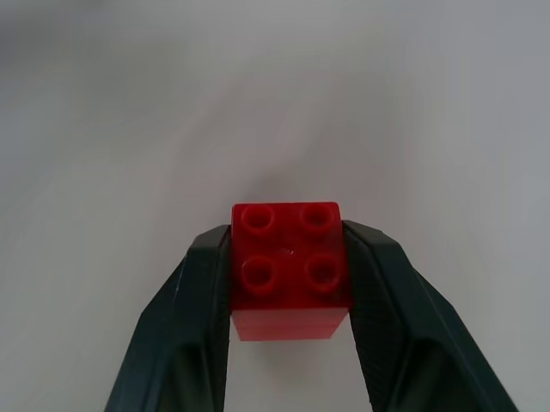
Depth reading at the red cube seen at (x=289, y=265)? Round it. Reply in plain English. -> 0.08 metres or so.
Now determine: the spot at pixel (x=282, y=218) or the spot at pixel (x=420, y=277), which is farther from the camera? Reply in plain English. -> The spot at pixel (x=282, y=218) is deeper.
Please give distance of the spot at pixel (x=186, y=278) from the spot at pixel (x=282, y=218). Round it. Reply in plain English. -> 0.03 metres or so.
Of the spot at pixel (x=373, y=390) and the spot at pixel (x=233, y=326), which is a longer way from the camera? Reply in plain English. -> It's the spot at pixel (x=233, y=326).
